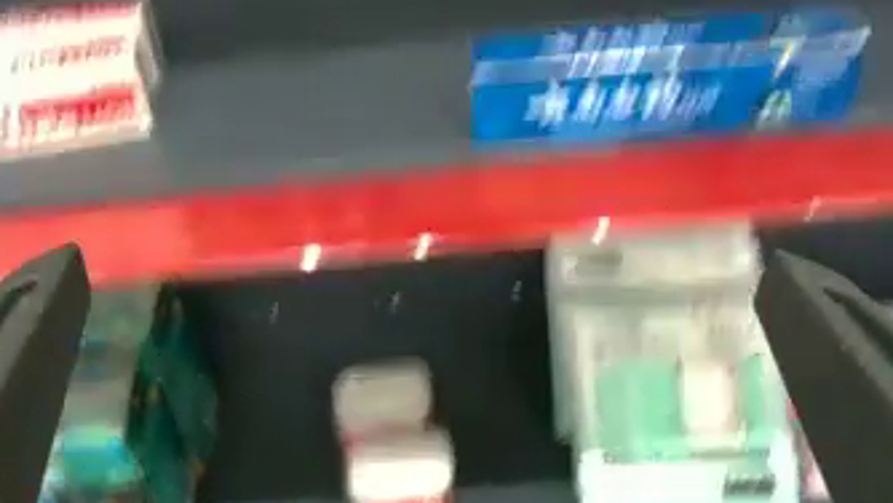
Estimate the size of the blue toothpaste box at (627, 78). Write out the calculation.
Physical size ≈ 17.7 cm
Endpoints: (471, 89), (858, 63)
Size in the image = √((858 - 471)² + (89 - 63)²) = 388 px
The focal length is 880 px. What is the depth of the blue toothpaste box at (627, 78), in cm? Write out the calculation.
Depth = focal length · physical size / size in the image = 880 · 17.7 / 388 = 40.1 cm
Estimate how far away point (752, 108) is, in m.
0.414
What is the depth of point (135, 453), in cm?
64.3
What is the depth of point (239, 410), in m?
0.864
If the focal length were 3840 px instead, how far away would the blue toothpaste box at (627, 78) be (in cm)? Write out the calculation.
Depth = focal length · physical size / size in the image = 3840 · 17.7 / 388 = 175.2 cm
